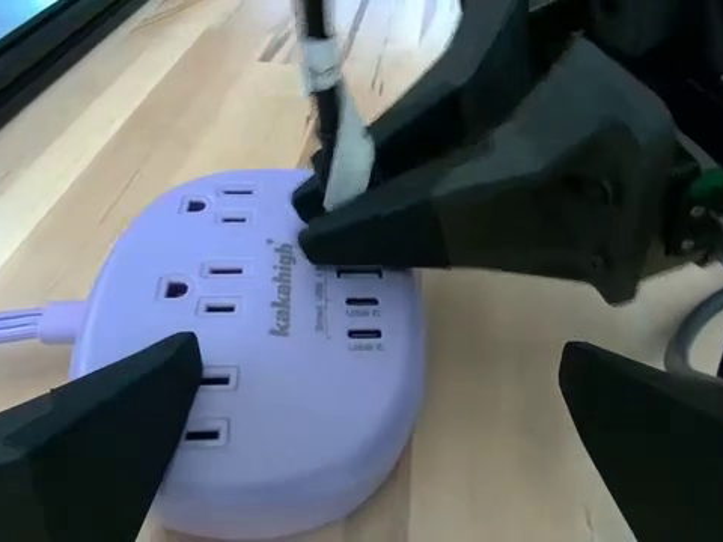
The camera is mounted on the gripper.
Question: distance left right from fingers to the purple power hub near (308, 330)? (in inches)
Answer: Left by 0.7 in

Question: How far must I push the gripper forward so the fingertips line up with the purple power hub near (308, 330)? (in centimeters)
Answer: 1.0 cm

